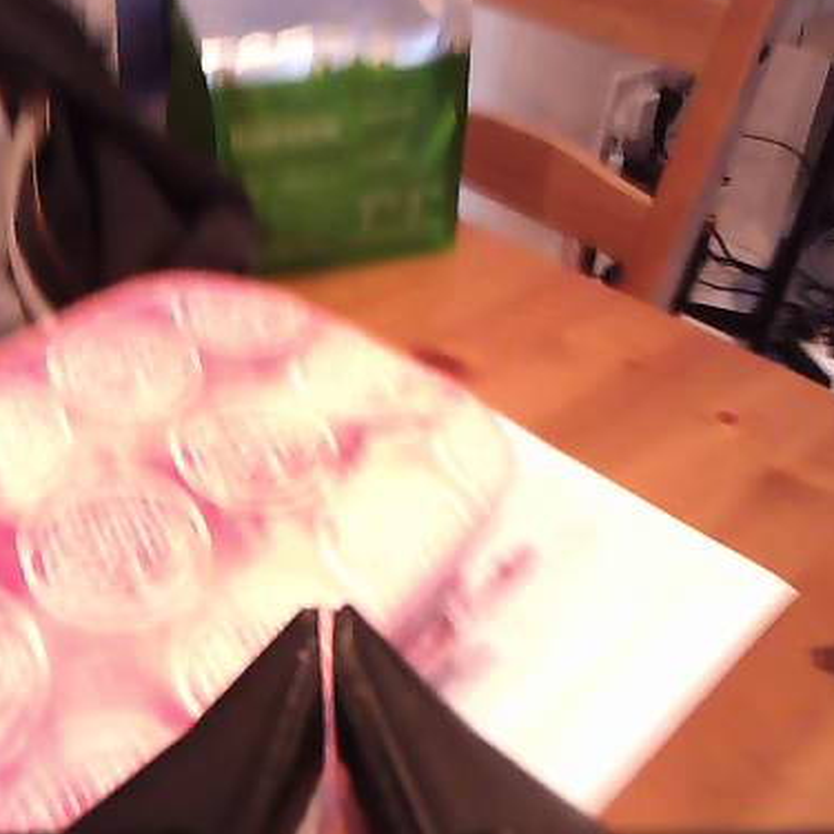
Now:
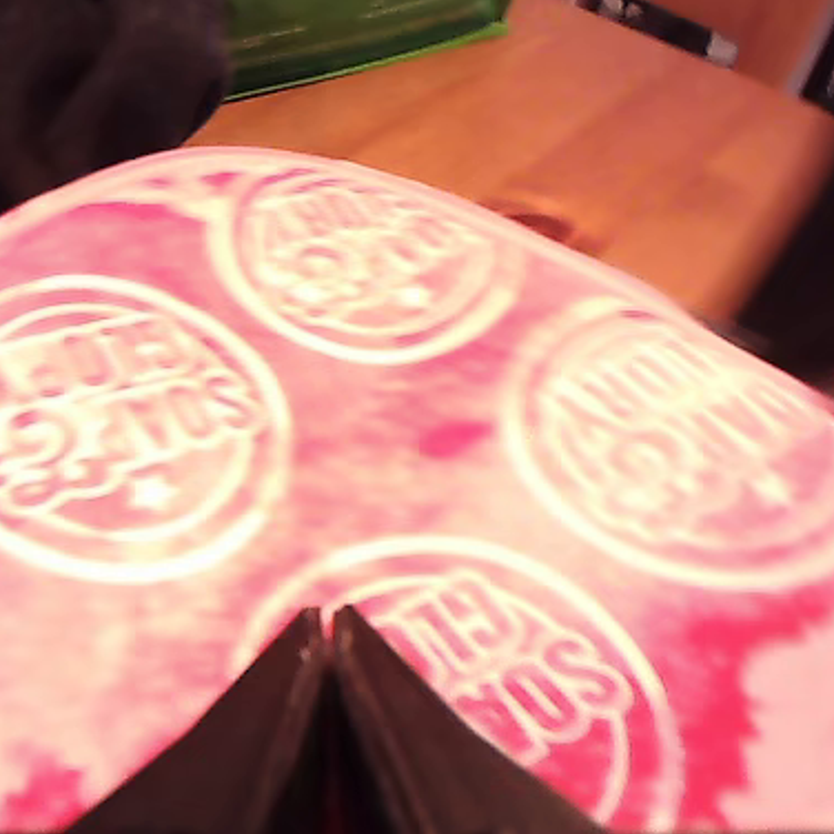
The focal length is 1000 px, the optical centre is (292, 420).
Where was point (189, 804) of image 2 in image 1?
on the gripper
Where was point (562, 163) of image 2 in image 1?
[469, 328]
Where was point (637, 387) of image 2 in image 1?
[396, 385]
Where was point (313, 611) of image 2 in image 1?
moved
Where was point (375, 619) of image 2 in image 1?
moved
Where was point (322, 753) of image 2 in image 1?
on the gripper
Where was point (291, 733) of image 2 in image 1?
on the gripper
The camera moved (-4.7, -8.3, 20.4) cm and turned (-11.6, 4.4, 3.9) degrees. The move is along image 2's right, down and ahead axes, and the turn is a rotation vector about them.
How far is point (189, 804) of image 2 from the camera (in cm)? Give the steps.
Match in image 1: it moves with the camera, so can't triangulate
Estimated depth ≈ 8.4 cm
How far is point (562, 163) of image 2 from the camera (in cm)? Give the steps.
Match in image 1: (469, 328)
Lens distortion: small
Corrected for the turn = (469, 328) rotated by (11.6, -4.4, -3.9) degrees = (382, 109)
Disparity in x = 382 - 562 = -180 px
Pixels from centre = 382 - 292 = 90 px
Depth = (focal length * move right - pixels from centre * move ahead) / disparity = (1000 * (-4.7) - 90 * 20.4) / (-180) = (-4700 - 1836) / (-180) = -6536 / (-180) = 36.3 cm
